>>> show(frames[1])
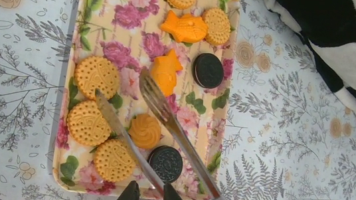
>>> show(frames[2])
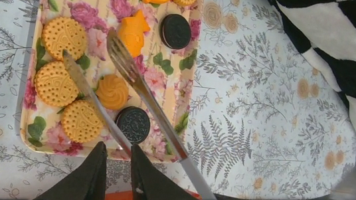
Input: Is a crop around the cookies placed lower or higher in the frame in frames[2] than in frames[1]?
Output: higher
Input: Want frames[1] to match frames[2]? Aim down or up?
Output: down
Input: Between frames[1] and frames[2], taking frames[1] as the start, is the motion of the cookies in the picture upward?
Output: yes
